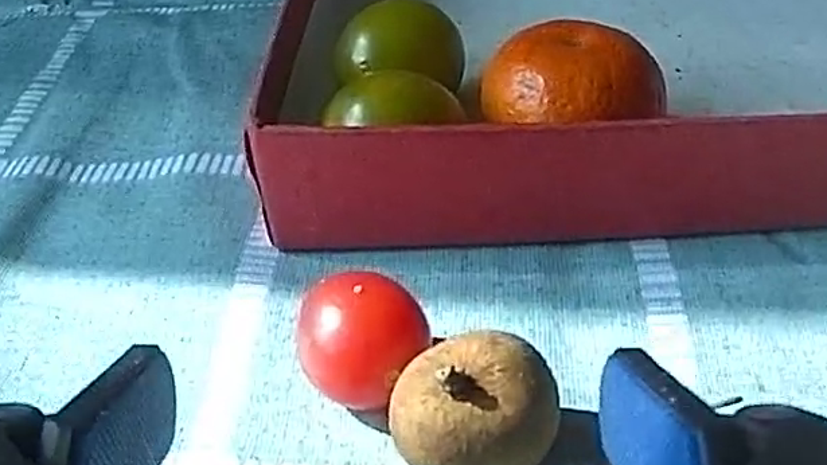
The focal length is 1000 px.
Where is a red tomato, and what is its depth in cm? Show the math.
Pixel: (361, 335)
Endpoints: (319, 390), (395, 279)
Size in pixels = sqrt((395 - 319)^2 + (390 - 279)^2) = 135 px
Real size: about 2.5 cm
Depth = focal length * real size / size in pixels = 1000 * 2.5 / 135 = 18.5 cm
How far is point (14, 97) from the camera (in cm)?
31.2
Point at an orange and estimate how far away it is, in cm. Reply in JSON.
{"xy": [572, 70], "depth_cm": 22.9}
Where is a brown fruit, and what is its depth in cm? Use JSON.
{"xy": [474, 409], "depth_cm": 15.9}
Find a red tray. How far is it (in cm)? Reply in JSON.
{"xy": [685, 172], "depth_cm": 21.1}
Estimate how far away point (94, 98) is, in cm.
30.6
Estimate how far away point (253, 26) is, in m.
0.34
